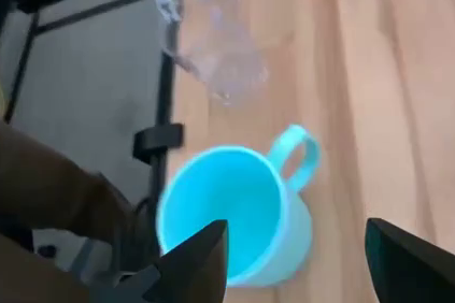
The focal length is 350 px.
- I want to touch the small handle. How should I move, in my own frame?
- 10 millimeters to the right, 3 millimeters up, 113 millimeters forward
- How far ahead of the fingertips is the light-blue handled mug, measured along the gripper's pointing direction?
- 134 millimeters
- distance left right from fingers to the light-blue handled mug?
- 34 millimeters to the left
